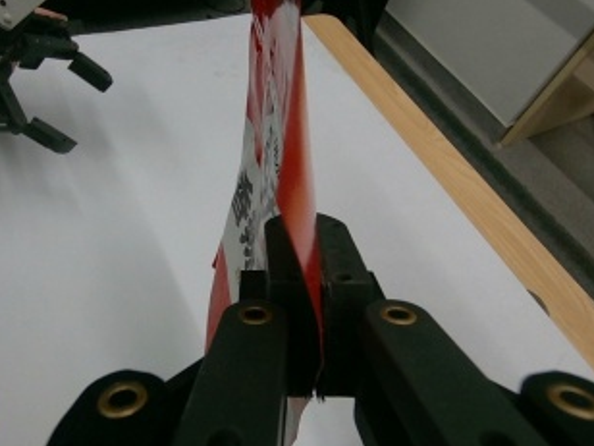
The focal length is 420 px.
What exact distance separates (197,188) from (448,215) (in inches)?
11.20

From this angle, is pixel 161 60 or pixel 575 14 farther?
pixel 575 14

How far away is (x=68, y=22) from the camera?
15.87 inches

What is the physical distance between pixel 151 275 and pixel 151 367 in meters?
0.083

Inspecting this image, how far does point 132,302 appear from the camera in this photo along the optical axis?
0.355m

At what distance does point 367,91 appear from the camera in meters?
0.616

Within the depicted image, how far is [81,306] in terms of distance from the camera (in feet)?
1.127

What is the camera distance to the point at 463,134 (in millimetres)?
1567

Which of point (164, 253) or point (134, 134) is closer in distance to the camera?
point (164, 253)

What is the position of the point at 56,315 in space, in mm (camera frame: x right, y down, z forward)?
(-201, 77, 335)

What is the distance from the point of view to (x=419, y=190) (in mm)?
505

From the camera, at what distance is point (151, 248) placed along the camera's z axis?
38.7 centimetres

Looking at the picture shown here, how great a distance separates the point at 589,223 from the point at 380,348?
1663 millimetres

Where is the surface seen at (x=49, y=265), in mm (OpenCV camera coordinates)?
(-221, 38, 356)

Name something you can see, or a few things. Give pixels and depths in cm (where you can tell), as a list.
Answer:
- sheet (118, 248): 38.0 cm
- bag (274, 132)

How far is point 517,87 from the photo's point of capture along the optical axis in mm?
1453

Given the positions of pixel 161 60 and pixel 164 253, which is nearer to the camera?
pixel 164 253

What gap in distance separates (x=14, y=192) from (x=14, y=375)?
0.589 feet
